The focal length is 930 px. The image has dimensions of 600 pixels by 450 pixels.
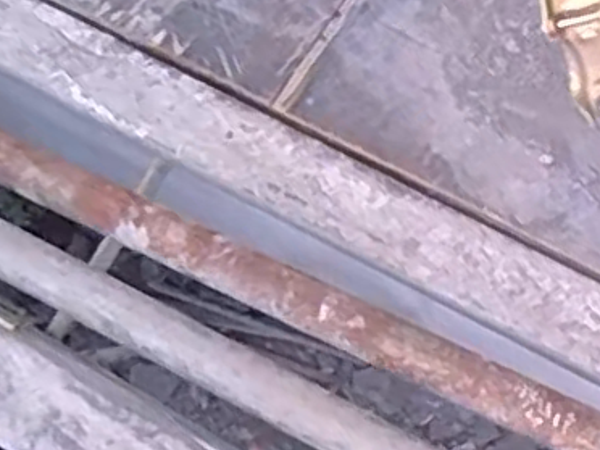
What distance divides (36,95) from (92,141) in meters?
0.077

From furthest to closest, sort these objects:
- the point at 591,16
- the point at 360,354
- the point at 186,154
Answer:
the point at 186,154 → the point at 360,354 → the point at 591,16

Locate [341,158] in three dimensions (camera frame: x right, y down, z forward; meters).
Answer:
(0.039, -0.062, 0.873)

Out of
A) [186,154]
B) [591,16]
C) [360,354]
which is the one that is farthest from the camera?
[186,154]

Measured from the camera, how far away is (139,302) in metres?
0.853

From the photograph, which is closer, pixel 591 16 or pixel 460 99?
pixel 591 16

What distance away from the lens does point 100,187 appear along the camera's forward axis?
88.4 centimetres

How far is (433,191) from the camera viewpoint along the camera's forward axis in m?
0.853

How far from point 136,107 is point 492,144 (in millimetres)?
338

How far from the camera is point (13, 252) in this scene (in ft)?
2.845

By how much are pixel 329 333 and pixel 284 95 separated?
234 mm

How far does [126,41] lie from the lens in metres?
0.948

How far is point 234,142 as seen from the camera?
2.913 ft

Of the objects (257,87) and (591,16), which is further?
(257,87)

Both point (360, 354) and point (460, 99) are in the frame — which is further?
point (460, 99)

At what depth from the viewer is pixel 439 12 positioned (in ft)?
3.048

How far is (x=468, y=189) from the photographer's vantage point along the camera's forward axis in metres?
0.848

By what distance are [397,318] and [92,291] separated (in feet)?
0.886

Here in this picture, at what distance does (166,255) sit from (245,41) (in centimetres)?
22.1

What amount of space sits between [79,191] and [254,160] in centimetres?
15.9

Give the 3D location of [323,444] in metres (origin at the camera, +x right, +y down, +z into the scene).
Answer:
(0.021, 0.182, 0.781)

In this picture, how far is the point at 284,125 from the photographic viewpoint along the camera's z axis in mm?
894

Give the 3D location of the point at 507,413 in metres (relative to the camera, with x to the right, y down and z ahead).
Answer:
(0.172, 0.157, 0.763)
